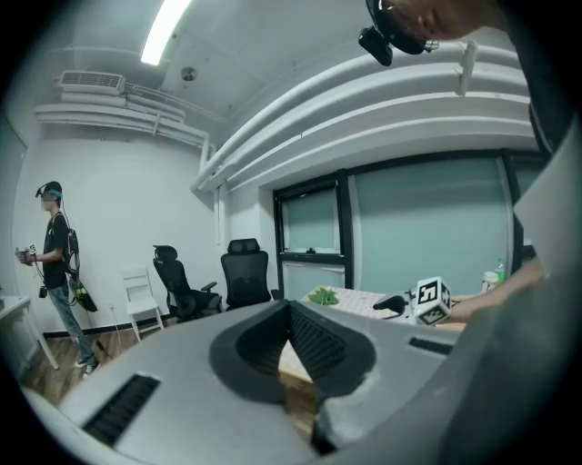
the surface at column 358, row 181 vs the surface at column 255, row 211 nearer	The surface at column 358, row 181.
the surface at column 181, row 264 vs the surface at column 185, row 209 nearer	The surface at column 181, row 264.
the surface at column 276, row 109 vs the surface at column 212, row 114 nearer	The surface at column 276, row 109.
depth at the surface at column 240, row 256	1.45 m.
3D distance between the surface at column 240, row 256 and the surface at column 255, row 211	0.59 m.
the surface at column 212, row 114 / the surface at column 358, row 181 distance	2.33 m.
